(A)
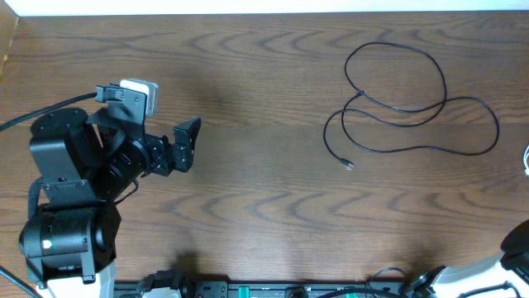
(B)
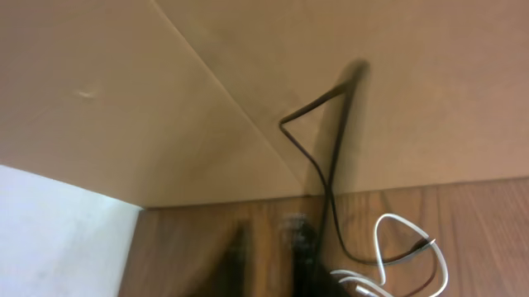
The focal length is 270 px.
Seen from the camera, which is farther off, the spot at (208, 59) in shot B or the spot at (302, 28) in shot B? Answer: The spot at (208, 59) in shot B
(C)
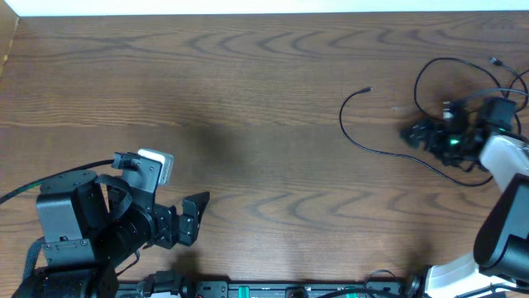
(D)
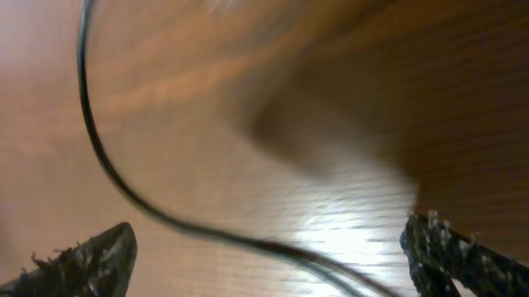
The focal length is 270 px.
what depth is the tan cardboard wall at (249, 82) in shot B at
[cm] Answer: Around 22.6 cm
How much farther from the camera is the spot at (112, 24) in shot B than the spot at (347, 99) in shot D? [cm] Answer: 6.6 cm
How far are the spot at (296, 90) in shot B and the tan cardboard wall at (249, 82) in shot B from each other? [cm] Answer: Around 4.2 cm
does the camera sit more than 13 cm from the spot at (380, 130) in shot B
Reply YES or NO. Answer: YES
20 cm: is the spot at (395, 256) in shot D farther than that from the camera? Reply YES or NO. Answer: NO
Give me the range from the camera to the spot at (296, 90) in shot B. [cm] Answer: Around 23.3 cm
